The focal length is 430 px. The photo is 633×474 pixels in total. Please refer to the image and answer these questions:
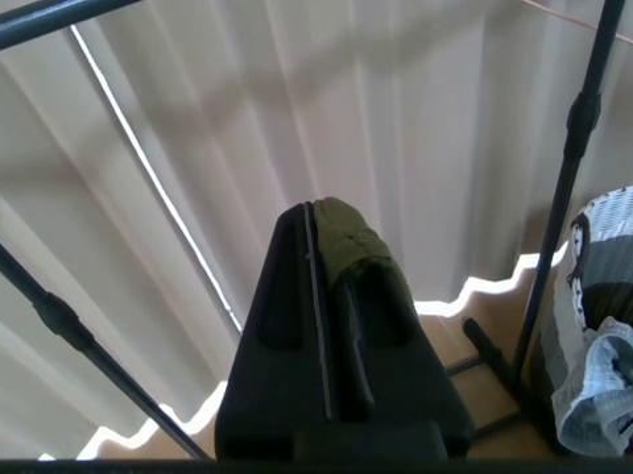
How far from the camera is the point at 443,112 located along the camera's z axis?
2.698ft

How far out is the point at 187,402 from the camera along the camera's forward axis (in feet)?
3.756

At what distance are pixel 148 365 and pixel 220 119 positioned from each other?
617 mm

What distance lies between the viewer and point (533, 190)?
106.6cm

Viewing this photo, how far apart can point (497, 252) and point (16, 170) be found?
1.093 metres

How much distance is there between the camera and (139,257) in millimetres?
841

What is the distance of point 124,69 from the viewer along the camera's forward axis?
0.564 metres

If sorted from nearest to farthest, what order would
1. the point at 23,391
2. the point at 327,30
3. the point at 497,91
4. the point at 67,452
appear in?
the point at 327,30 < the point at 497,91 < the point at 23,391 < the point at 67,452

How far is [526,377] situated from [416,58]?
81.0 centimetres

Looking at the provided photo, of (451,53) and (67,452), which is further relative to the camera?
(67,452)

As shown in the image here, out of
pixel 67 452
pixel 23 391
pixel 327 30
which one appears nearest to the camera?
pixel 327 30

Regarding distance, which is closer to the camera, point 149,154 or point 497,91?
point 149,154

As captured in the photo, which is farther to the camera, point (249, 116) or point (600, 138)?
point (600, 138)

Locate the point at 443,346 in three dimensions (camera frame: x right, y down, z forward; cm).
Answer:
(34.3, 30.2, 121.7)

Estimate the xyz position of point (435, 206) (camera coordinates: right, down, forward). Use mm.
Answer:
(260, -70, 988)

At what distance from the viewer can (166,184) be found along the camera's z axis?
70.2 centimetres

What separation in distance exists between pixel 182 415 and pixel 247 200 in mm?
698

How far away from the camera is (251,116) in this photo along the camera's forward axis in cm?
68.0

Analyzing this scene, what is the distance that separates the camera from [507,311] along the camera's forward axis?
1.244 meters

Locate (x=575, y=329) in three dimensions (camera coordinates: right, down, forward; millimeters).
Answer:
(432, 156, 758)

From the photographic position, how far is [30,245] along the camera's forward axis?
26.85 inches

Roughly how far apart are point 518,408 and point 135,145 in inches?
40.33

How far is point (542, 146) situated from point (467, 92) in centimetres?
29.3
